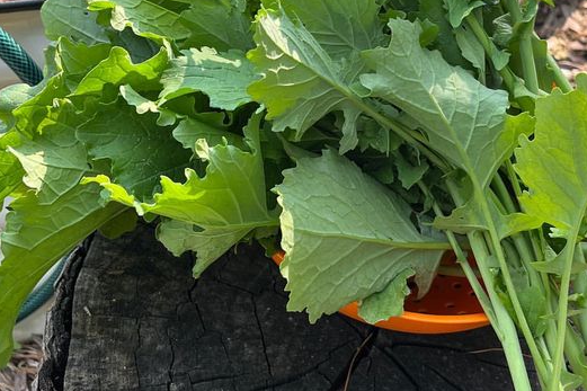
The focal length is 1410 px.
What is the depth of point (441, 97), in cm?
75.7
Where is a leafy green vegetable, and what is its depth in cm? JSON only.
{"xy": [352, 67], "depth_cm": 79.0}
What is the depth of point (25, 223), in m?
0.770
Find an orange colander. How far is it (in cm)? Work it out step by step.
Position in the image: (429, 310)
Opposite edges: (272, 256), (483, 312)
Size in pixels = √((483 - 272)² + (312 - 256)²) = 218 px
Actual size ≈ 12.9 cm
Distance from the camera = focal length · actual size / size in pixels = 1410 · 12.9 / 218 = 83.4 cm
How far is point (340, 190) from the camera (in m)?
0.760
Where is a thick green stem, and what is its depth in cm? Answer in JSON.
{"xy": [558, 362], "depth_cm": 72.9}
